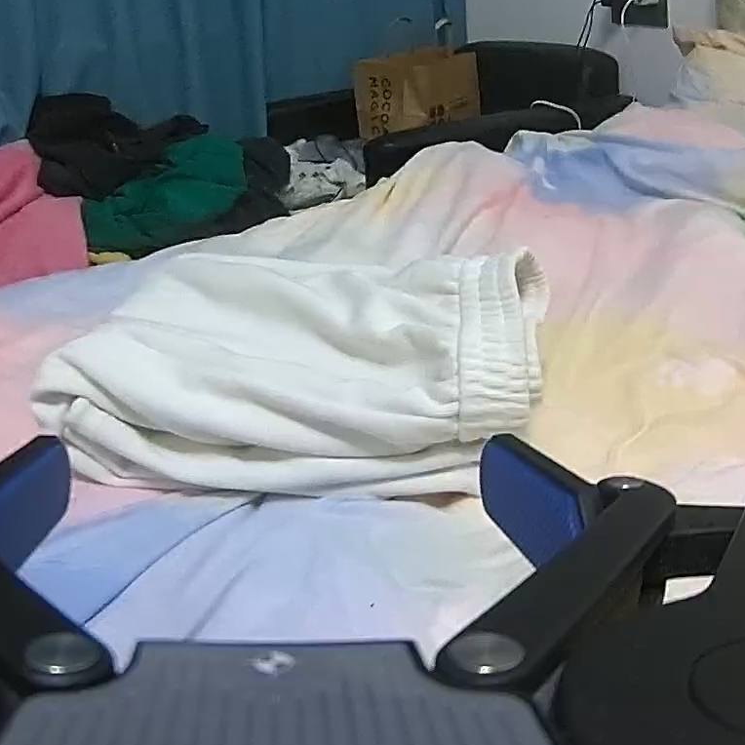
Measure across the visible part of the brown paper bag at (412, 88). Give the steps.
Actual span ~ 32.1 cm
Edges: (355, 101), (477, 75)
Span in pixels = sqrt((477 - 355)**2 + (101 - 75)**2) = 125 px
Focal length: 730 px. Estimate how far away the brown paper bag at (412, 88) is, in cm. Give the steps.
Distance = focal length * actual span / span in pixels = 730 * 32.1 / 125 = 187.5 cm
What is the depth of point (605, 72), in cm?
160.4
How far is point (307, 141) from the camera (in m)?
1.978
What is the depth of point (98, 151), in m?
1.554
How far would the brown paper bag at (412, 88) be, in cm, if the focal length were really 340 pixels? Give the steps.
Distance = focal length * actual span / span in pixels = 340 * 32.1 / 125 = 87.3 cm
